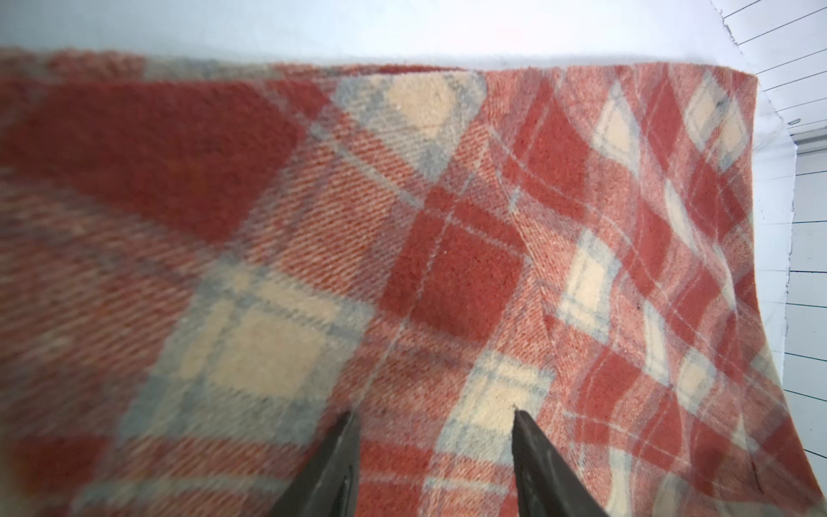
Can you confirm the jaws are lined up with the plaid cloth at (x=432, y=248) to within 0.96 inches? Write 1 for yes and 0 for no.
0

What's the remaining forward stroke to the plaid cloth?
approximately 1.3 inches

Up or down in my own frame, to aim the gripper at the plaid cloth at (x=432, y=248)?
up

